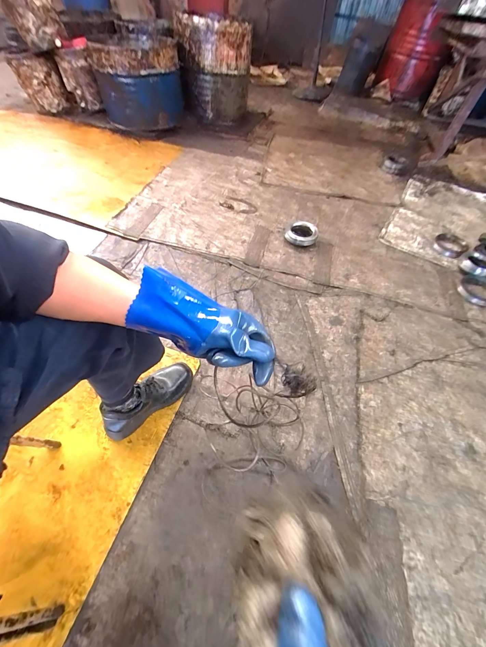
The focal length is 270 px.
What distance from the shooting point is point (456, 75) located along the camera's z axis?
1.713 m

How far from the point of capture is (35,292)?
311 millimetres

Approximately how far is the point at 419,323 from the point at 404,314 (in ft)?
0.203

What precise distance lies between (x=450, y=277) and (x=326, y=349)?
0.741 m

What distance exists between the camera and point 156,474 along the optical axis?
66.9 centimetres

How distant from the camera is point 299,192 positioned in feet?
4.900

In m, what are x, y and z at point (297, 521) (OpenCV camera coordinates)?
(0.051, 0.187, 0.250)

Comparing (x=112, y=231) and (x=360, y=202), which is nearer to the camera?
(x=112, y=231)

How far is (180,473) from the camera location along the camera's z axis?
0.675m

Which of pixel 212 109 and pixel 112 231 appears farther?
pixel 212 109

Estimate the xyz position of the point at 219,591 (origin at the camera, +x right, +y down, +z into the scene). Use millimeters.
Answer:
(-49, 550, 544)

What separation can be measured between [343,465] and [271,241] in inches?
36.92

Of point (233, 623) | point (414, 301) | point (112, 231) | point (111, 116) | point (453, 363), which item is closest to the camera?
point (233, 623)

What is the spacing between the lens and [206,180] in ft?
5.029

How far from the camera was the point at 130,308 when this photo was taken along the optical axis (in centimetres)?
34.1

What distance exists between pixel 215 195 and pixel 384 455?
138.6 centimetres

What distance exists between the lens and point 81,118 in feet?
6.662

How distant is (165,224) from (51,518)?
3.704 ft

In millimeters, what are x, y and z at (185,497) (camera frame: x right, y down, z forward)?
(-136, 411, 627)

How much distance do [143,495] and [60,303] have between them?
54.1cm

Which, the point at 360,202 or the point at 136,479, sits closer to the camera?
the point at 136,479

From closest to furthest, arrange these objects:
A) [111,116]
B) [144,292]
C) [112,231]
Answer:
[144,292], [112,231], [111,116]

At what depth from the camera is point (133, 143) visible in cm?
176.3
